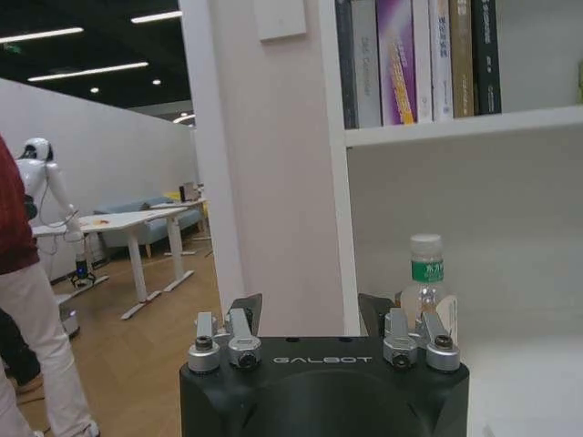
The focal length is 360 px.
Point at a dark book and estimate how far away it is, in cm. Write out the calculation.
Position in the image: (486, 59)
Endpoints: (473, 57), (498, 56)
Size in pixels = sqrt((498 - 473)^2 + (57 - 56)^2) = 25 px
Actual size ≈ 2.8 cm
Distance from the camera = focal length * actual size / size in pixels = 360 * 2.8 / 25 = 40.3 cm
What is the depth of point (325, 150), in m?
0.653
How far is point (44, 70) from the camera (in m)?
4.801
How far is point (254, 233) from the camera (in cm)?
69.8
